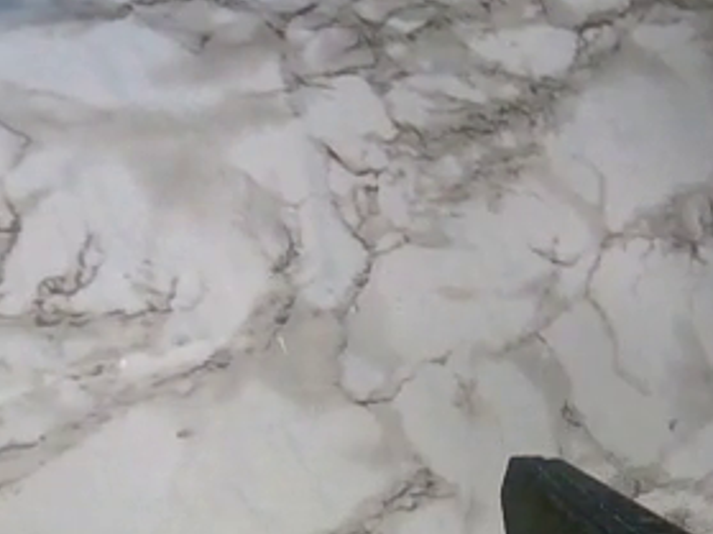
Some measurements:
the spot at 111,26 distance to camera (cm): 34.1
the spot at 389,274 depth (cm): 38.9
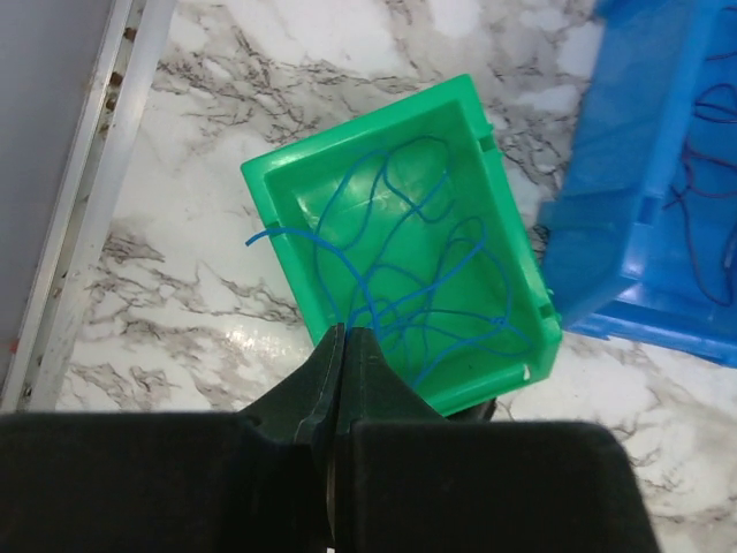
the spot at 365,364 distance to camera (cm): 10.6
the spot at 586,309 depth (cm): 22.3
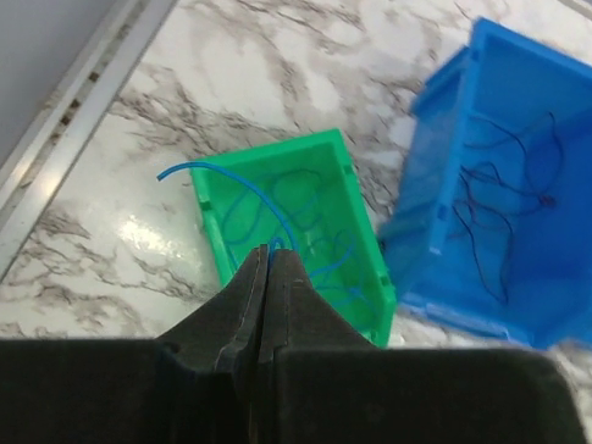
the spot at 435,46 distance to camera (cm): 49.8
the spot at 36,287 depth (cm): 37.6
